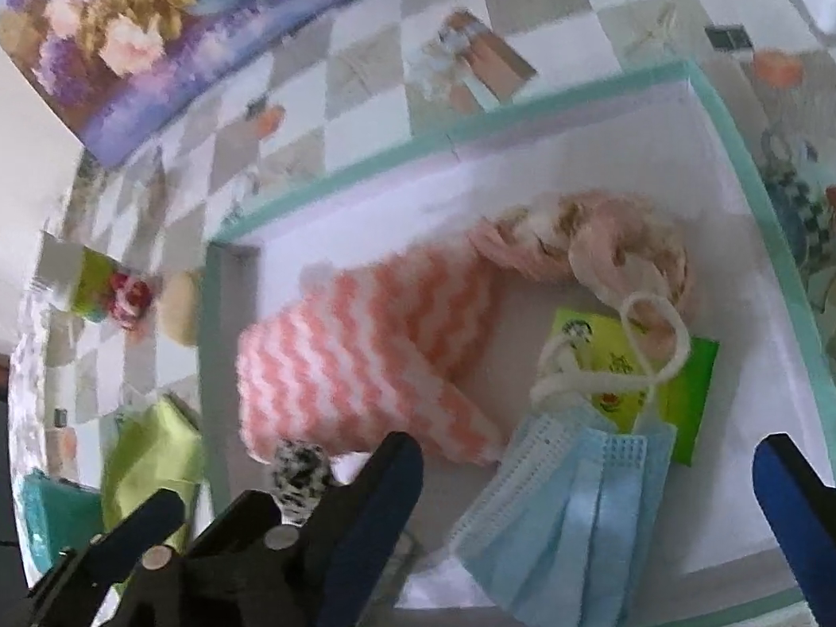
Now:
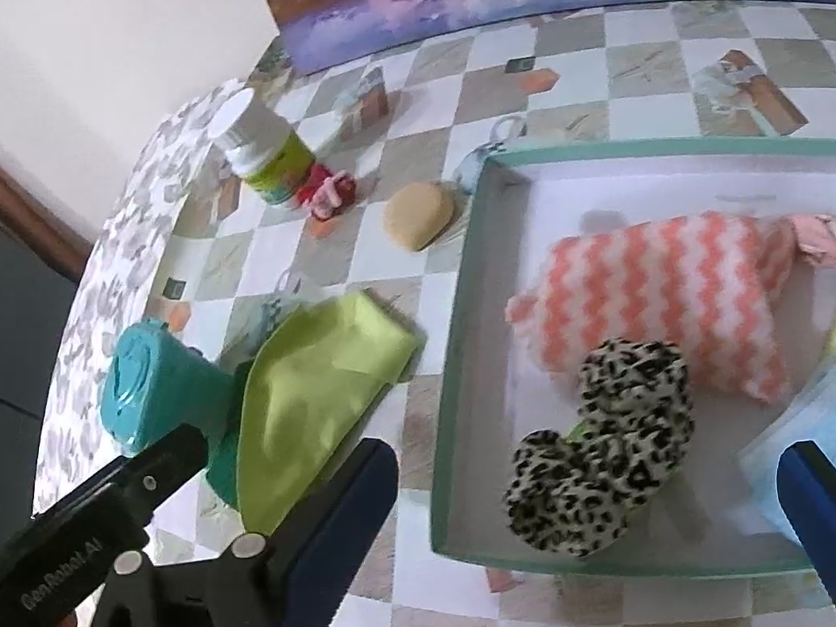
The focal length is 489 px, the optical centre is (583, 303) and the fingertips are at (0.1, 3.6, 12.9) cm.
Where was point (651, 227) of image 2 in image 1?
[295, 307]
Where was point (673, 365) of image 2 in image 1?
[314, 475]
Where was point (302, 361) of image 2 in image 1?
[136, 477]
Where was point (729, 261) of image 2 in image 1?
[363, 332]
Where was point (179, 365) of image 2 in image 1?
[60, 504]
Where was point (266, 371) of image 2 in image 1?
[115, 492]
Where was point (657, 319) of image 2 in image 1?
[329, 405]
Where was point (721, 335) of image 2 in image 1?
[389, 412]
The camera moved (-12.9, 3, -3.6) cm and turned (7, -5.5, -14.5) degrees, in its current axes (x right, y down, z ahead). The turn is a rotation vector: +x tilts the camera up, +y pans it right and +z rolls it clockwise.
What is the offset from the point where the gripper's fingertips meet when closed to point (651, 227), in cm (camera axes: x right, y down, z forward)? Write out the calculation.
Same point in image 1: (295, 307)
Lens distortion: too large to triangulate
Estimated depth ≈ 21.8 cm
Right of the camera = (x − centre x) × depth ÷ focal length = (651 − 583) × 21.8 ÷ 489 = 3.0 cm
Down from the camera = (y − centre y) × depth ÷ focal length = (227 − 303) × 21.8 ÷ 489 = -3.4 cm
Offset = (right, down, depth) − fingertips = (3.0, -3.4, 21.8) − (0.1, 3.6, 12.9) = (2.9, -7.0, 8.9) cm
Between the fingers? no
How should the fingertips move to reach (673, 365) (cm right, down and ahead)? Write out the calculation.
Same point in image 1: (314, 475)
Lens distortion: too large to triangulate
Estimated depth ≈ 18.4 cm
Right of the camera = (x − centre x) × depth ÷ focal length = (673 − 583) × 18.4 ÷ 489 = 3.4 cm
Down from the camera = (y − centre y) × depth ÷ focal length = (365 − 303) × 18.4 ÷ 489 = 2.3 cm
Offset = (right, down, depth) − fingertips = (3.4, 2.3, 18.4) − (0.1, 3.6, 12.9) = (3.3, -1.3, 5.5) cm
Between the fingers? no
